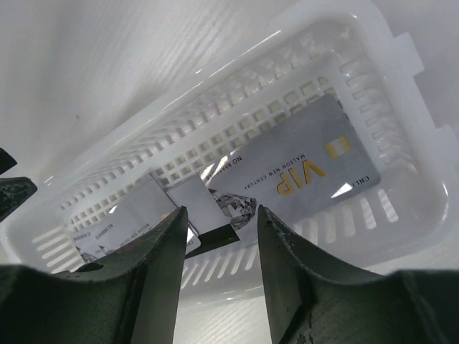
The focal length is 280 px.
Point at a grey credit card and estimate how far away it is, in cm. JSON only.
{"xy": [310, 164], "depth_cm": 14.7}
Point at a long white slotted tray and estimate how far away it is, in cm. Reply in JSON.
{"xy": [333, 46], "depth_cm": 13.0}
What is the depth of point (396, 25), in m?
0.122
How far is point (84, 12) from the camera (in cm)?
17.5
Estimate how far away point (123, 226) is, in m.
0.208
